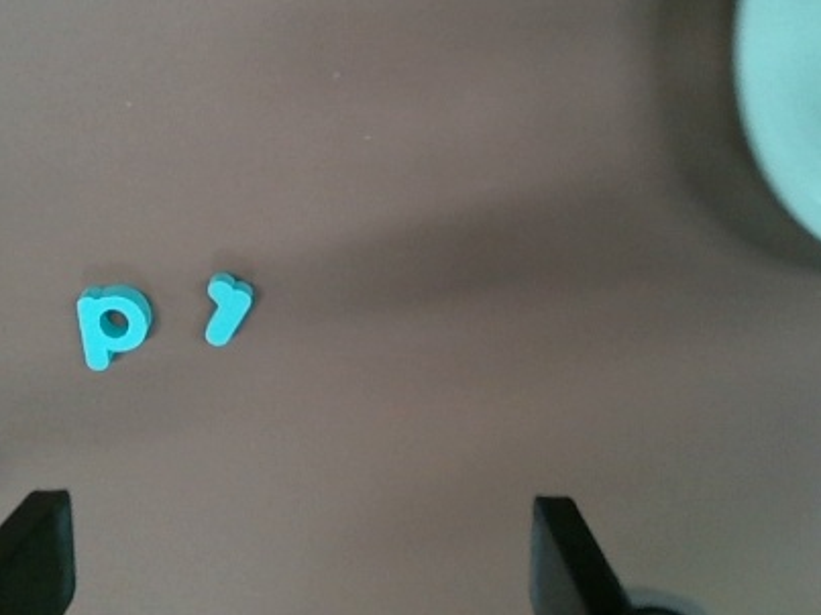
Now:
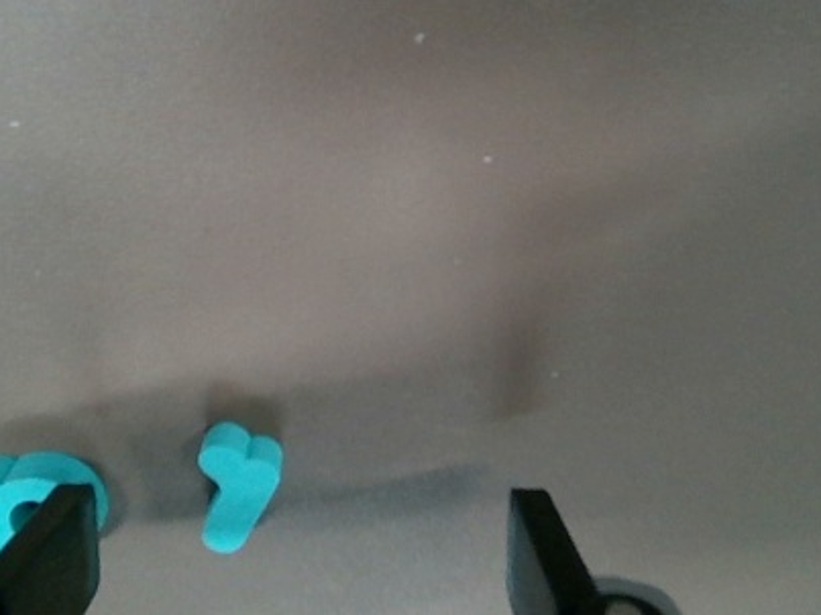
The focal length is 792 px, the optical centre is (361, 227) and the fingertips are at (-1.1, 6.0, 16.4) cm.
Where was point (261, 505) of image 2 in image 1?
[240, 317]
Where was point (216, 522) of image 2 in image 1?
[214, 326]
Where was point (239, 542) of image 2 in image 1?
[226, 339]
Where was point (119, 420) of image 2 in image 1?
[162, 265]
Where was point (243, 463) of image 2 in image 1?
[232, 292]
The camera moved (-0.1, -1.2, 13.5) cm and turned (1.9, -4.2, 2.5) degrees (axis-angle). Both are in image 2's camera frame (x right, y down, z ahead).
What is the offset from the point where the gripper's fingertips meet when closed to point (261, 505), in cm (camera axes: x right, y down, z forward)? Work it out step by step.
Same point in image 1: (240, 317)
Lens distortion: small
Without the rotation = (240, 317) rotated by (-1.9, 4.2, -2.5) degrees = (303, 347)
Parallax in y = 347 - 505 = -158 px
Pixels from centre = 347 - 227 = 120 px
Depth = (focal length * move down - pixels from centre * move ahead) / parallax = (792 * (-1.2) - 120 * 13.5) / (-158) = (-950.4 - 1620) / (-158) = -2570.4 / (-158) = 16.3 cm
Right of the camera = (x - centre x) * depth / focal length = (261 - 361) * 16.3 / 792 = -2.1 cm
Down from the camera = (y - centre y) * depth / focal length = (505 - 227) * 16.3 / 792 = 5.7 cm
From the fingertips = (right, down, depth) - fingertips = (-2.1, 5.7, 16.3) - (-1.1, 6.0, 16.4) = (-1.0, -0.3, -0.1) cm
Would the fingertips close on that exact spot? yes
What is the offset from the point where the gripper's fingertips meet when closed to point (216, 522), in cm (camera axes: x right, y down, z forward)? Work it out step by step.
Same point in image 1: (214, 326)
Lens distortion: small
Without the rotation = (214, 326) rotated by (-1.9, 4.2, -2.5) degrees = (278, 357)
Parallax in y = 357 - 522 = -165 px
Pixels from centre = 357 - 227 = 130 px
Depth = (focal length * move down - pixels from centre * move ahead) / parallax = (792 * (-1.2) - 130 * 13.5) / (-165) = (-950.4 - 1755) / (-165) = -2705.4 / (-165) = 16.4 cm
Right of the camera = (x - centre x) * depth / focal length = (216 - 361) * 16.4 / 792 = -3.0 cm
Down from the camera = (y - centre y) * depth / focal length = (522 - 227) * 16.4 / 792 = 6.1 cm
From the fingertips = (right, down, depth) - fingertips = (-3.0, 6.1, 16.4) - (-1.1, 6.0, 16.4) = (-1.9, 0.1, 0.0) cm
Would the fingertips close on that exact spot? yes
